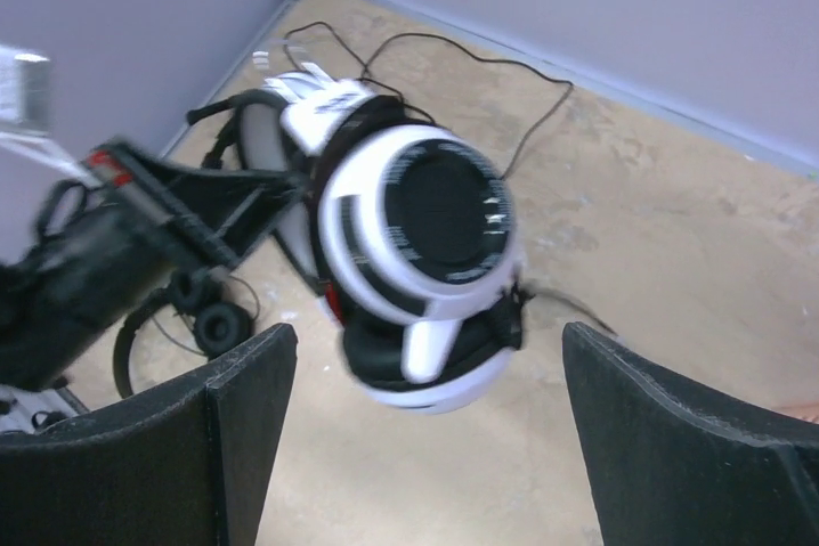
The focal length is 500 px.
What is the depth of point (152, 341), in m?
0.65
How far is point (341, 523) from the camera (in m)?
0.54
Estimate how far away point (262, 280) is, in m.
0.65
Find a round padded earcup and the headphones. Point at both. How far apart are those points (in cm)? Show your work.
Round padded earcup: pixel (224, 320), depth: about 60.5 cm
Headphones: pixel (395, 237), depth: about 20.2 cm
Difference in the image plane: about 25.0 cm
Depth difference = 60.5 - 20.2 = 40.3 cm
Straight-line distance = sqrt(difference in the image plane^2 + depth difference^2) = sqrt(25.0^2 + 40.3^2) = 47.4 cm
